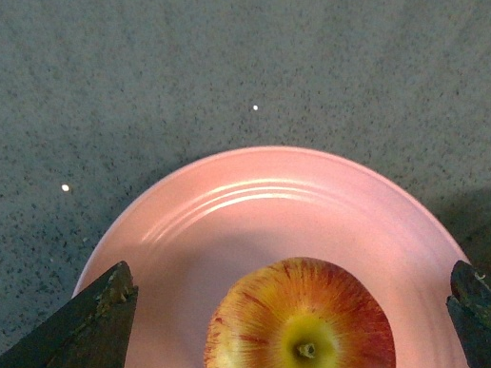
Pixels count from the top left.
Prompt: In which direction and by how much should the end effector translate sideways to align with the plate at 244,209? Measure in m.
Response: Left 0.013 m.

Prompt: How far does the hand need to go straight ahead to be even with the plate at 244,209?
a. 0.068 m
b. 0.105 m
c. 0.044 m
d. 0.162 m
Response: b

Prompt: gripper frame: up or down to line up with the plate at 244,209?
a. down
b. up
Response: a

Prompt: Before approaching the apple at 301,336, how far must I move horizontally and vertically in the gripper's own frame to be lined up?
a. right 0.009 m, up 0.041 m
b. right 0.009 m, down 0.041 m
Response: b

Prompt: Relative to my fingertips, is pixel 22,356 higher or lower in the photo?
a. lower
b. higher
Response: a

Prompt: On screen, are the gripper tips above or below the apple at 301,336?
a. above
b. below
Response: a

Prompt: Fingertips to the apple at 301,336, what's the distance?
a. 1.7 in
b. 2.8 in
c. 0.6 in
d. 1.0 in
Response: a

